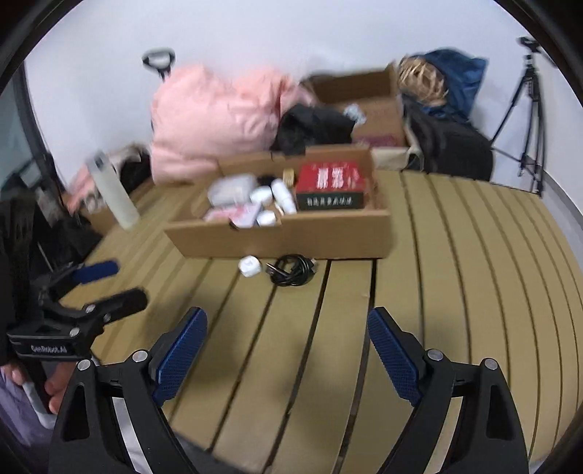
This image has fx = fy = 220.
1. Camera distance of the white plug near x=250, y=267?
28.8cm
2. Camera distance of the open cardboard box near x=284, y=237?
26.6cm
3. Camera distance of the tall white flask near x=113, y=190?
41.3cm
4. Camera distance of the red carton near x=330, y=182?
35.1cm
